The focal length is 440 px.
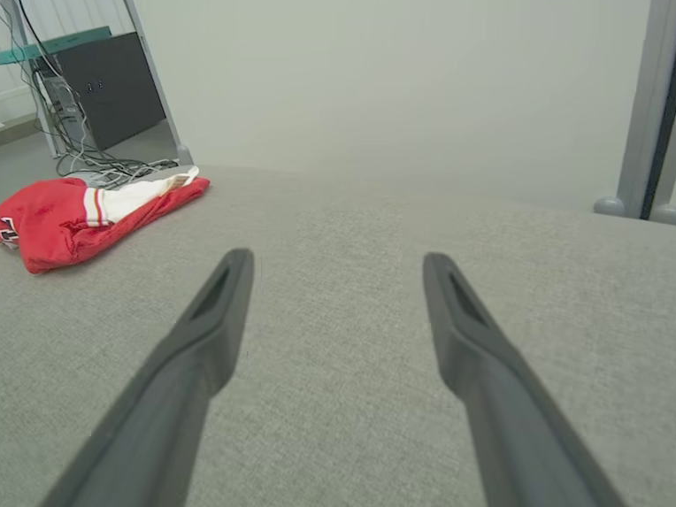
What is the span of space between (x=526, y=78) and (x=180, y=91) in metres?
0.778

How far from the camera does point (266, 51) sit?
0.796 m

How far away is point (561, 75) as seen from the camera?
1.785ft

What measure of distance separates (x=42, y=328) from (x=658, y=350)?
39.7 centimetres

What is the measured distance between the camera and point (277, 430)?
215mm

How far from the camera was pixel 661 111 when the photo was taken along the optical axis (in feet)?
1.676

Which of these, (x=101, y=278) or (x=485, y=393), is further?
(x=101, y=278)

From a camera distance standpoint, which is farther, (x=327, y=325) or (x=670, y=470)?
(x=327, y=325)

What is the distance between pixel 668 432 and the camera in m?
0.181

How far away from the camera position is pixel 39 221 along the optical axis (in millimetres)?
406

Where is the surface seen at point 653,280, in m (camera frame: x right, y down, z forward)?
(0.198, 0.017, 0.266)

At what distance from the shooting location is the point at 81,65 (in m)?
1.860

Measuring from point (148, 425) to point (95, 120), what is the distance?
227.2 cm

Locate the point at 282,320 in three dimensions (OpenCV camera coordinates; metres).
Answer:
(-0.036, 0.043, 0.279)

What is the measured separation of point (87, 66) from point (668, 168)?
216.9cm

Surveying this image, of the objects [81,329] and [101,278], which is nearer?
[81,329]

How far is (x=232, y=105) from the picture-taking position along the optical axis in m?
0.930

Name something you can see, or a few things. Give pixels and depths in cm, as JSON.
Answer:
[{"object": "garment", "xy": [80, 213], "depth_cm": 40.8}]
